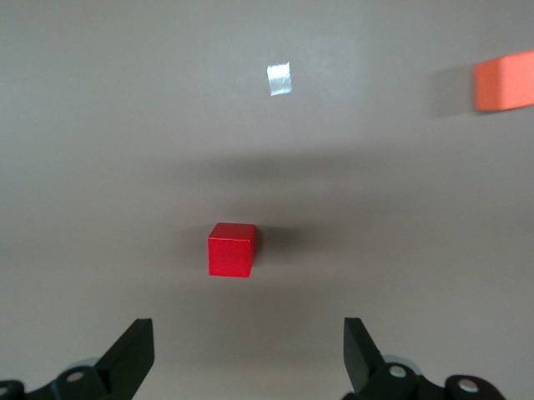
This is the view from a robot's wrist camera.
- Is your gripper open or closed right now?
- Open
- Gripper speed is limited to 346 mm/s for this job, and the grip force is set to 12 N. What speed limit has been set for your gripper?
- The gripper speed limit is 346 mm/s.
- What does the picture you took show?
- It shows a red cube, part of an orange-red block and a small shiny silvery patch on a grey surface, with black gripper fingers at the bottom.
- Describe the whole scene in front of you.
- I am looking down at a plain grey surface with soft shadows, and my two black gripper fingers show at the bottom edge. A red cube sits near the middle, and an orange-red block is partly cut off at the right edge. A small shiny silvery square lies flat on the surface toward the top.
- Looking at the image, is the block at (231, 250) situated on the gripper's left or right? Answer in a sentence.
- Relative to the gripper, the block at (231, 250) is on the left.
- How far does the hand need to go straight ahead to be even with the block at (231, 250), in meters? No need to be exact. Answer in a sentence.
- Only counting the approach direction, the block at (231, 250) is forward of the fingertip plane by 0.20 m.
